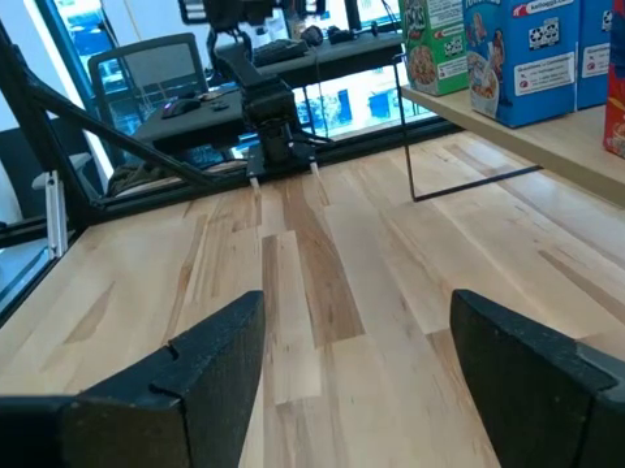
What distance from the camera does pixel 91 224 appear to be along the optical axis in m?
0.754

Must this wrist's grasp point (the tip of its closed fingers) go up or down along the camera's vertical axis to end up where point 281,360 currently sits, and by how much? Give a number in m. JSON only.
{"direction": "down", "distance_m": 0.085}

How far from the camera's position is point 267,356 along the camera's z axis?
1.162 ft

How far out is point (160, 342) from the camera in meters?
0.407

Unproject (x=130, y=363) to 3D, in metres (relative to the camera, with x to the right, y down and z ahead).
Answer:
(-0.166, 0.119, 0.390)

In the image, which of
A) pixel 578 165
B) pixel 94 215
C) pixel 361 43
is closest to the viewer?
pixel 578 165

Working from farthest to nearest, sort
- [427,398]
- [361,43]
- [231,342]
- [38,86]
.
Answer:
[361,43] > [38,86] > [427,398] > [231,342]

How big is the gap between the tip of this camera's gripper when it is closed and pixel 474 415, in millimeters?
202

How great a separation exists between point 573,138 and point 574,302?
0.153 meters

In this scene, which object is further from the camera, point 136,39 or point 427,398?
point 136,39

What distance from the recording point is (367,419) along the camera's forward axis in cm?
27.8

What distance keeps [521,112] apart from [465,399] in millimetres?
190

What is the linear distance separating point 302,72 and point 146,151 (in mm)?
520

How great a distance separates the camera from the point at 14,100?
651 mm

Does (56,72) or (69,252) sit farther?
(56,72)

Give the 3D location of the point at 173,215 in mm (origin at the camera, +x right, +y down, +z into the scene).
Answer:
(-230, -31, 710)

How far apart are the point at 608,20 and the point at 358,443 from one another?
0.987ft

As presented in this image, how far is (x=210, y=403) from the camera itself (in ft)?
0.230

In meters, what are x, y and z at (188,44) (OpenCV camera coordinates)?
(-0.486, -0.743, 1.663)

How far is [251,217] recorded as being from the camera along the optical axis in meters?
0.624

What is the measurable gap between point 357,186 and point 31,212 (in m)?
3.799

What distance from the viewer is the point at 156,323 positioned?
0.438 metres

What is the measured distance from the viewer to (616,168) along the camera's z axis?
0.633 feet

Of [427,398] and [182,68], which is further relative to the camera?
[182,68]

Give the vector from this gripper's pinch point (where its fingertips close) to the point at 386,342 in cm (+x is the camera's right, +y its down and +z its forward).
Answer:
(4.6, 6.8, 22.8)

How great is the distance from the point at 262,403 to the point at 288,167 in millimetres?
494

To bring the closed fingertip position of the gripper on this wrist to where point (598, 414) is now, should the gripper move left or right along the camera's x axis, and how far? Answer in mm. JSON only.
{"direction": "right", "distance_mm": 24}
